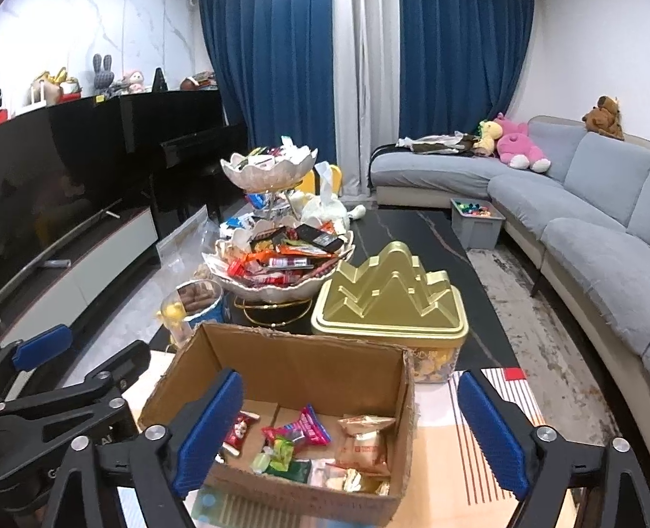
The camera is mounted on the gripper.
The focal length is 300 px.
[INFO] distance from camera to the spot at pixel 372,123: 235.7cm
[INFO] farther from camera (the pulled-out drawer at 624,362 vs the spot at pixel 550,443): No pulled-out drawer in view
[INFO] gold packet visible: Yep
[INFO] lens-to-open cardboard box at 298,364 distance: 31.5cm
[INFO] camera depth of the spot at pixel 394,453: 27.3cm
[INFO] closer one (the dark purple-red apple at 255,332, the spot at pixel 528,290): Not visible
